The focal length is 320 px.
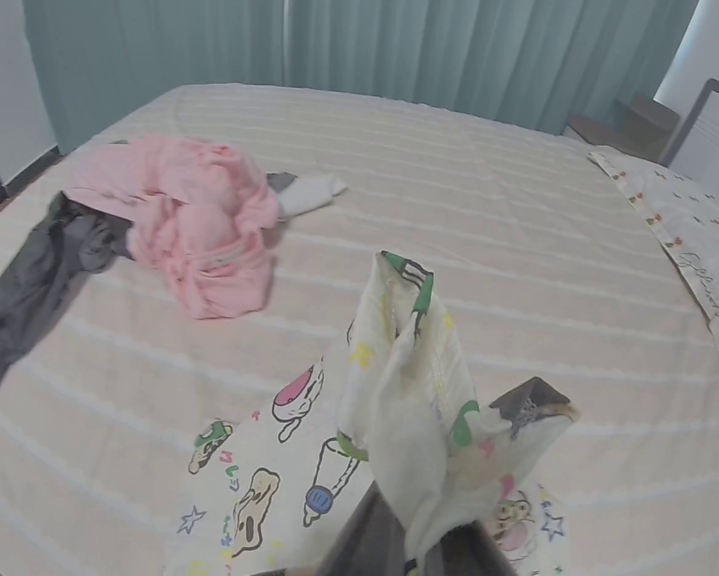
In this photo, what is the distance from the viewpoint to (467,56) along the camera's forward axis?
1093 mm

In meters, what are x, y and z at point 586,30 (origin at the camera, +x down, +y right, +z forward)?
(-1.097, 0.883, 0.898)

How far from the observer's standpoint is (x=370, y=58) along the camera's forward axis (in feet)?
3.83

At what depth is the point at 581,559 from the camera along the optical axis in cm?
19.0

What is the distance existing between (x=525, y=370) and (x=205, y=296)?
14.98 inches

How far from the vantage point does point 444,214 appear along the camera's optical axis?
0.54m

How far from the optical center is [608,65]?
97.8cm

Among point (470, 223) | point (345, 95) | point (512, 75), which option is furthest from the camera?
point (512, 75)

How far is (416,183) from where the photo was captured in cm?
60.9

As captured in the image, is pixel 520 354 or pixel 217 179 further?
pixel 217 179

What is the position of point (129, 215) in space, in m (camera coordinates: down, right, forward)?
(-0.104, -0.332, 0.412)

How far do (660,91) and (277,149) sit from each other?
5.345 ft

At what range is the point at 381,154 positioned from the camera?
2.262 feet

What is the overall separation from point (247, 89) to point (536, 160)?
1.00m

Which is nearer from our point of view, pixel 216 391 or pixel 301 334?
pixel 216 391

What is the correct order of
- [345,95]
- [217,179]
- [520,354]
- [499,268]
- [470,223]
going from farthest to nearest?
[345,95] → [470,223] → [499,268] → [217,179] → [520,354]

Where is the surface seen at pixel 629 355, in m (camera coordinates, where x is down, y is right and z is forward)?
(0.093, 0.374, 0.343)

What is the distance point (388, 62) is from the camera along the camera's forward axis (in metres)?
1.17

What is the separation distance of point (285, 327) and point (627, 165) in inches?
39.74

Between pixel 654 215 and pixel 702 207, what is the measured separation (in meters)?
0.20

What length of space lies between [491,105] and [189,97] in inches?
47.09

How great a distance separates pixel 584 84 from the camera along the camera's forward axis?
1.08 metres
